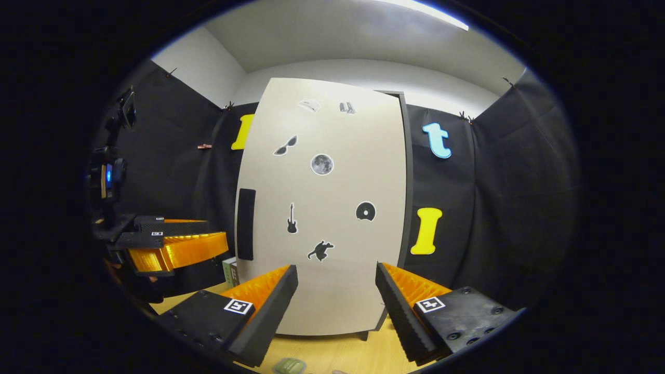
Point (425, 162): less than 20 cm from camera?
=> no
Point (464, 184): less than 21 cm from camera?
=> no
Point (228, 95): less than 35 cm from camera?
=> no
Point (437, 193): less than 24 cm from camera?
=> no
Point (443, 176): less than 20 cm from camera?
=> no
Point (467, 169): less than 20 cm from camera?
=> no
